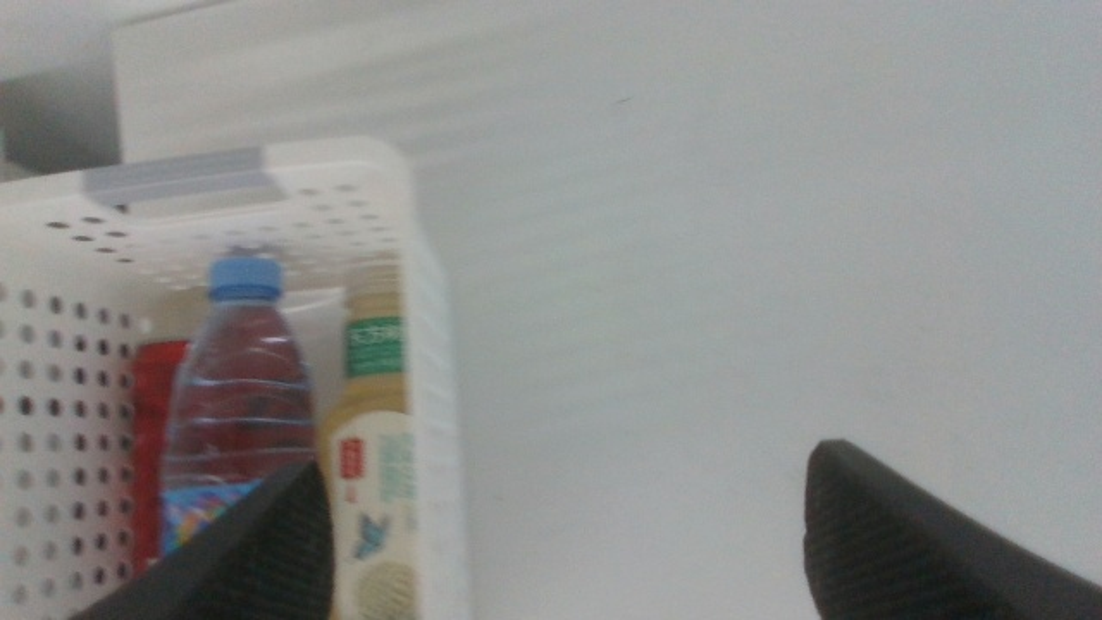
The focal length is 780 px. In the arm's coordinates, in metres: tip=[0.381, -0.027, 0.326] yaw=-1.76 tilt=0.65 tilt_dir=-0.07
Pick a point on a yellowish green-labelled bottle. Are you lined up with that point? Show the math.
Yellowish green-labelled bottle: at (377, 465)
Where the gripper would land if it went straight down: (623, 510)
Gap right in the picture: about -0.111 m
Gap up in the picture: about 0.023 m
Picture right, in the arm's axes = (cos(yaw), sin(yaw)) = (cos(-1.76), sin(-1.76)) = (-0.188, -0.982)
Picture up, in the arm's axes = (-sin(yaw), cos(yaw)) = (0.982, -0.188)
Move = gap right * picture right + gap up * picture up = -0.111 * (-0.188, -0.982) + 0.023 * (0.982, -0.188) = (0.043, 0.105) m
New position = tip + move = (0.381, -0.027) + (0.043, 0.105) = (0.424, 0.078) m
Length of the move = sqrt(0.043^2 + 0.105^2) = 0.113 m
Lined up (within 0.02 m)? 0.113 >= 0.02, so no
